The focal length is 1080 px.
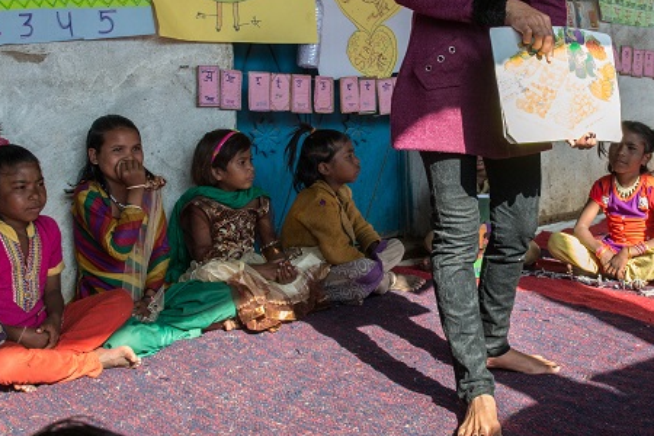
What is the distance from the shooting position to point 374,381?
338 cm

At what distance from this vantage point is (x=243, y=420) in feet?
10.2

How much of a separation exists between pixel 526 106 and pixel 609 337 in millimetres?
1366

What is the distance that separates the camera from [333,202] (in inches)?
178

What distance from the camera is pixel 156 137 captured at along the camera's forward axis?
4.46m

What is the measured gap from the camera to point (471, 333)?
9.46ft

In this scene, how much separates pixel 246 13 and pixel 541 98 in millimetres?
2195

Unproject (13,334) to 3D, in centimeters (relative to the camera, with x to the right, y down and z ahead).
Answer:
(-102, 38, 371)

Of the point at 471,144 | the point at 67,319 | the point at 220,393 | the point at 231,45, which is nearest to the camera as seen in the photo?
the point at 471,144

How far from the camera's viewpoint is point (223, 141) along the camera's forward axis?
4.42 metres

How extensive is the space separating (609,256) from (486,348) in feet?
6.24

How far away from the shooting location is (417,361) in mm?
3569

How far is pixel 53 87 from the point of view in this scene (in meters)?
4.14

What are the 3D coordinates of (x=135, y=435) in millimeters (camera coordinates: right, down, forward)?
(-518, 595, 3059)

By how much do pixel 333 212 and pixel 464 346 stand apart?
169 centimetres

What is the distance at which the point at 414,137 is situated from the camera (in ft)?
9.31

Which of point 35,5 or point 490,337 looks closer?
point 490,337

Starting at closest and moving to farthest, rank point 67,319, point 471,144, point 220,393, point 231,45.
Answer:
point 471,144, point 220,393, point 67,319, point 231,45

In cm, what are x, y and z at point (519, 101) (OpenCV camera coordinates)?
(48, -29, 265)

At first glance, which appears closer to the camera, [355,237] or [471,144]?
[471,144]

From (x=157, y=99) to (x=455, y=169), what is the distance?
74.6 inches

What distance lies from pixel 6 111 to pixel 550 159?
3012mm
